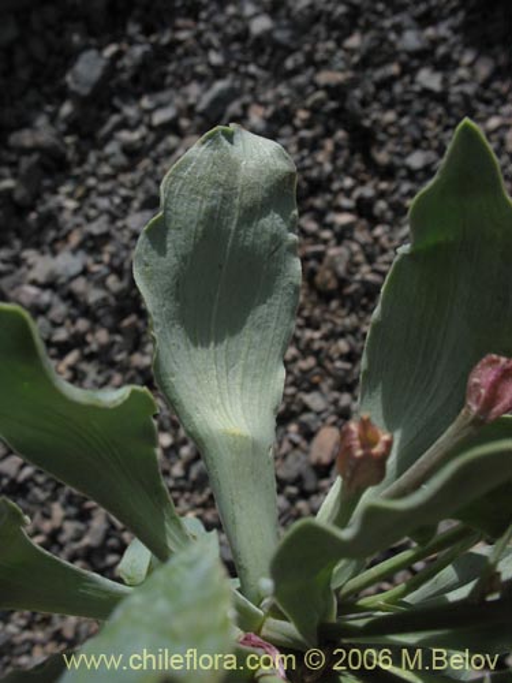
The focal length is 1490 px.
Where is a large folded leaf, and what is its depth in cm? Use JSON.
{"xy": [228, 318], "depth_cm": 22.3}
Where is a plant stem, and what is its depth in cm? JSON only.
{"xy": [403, 560], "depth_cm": 20.7}
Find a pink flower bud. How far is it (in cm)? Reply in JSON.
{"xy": [362, 454], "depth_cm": 18.3}
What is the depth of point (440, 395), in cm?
21.4
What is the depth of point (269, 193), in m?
0.221
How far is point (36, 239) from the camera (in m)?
0.330
